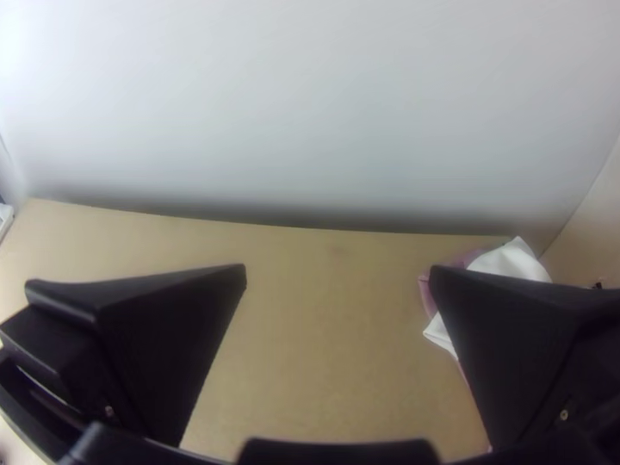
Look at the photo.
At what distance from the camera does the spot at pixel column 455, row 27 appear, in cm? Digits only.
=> 30.0
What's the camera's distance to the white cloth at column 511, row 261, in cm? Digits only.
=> 33.8
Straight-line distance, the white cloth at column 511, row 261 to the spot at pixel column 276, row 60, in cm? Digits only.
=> 44.5
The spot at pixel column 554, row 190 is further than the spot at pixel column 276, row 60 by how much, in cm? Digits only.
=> 12.1
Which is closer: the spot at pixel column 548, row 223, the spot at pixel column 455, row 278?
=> spot at pixel column 455, row 278
